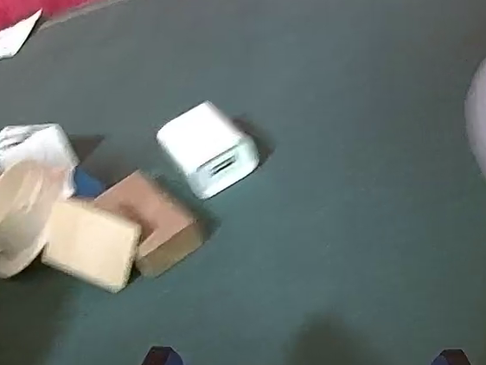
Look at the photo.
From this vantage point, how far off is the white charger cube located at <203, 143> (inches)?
Estimated at 9.6 in.
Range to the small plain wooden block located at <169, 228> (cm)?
Around 21.6 cm.
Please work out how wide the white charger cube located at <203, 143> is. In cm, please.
I'd estimate 3.3 cm.
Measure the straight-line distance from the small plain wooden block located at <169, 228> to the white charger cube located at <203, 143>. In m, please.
~0.049 m
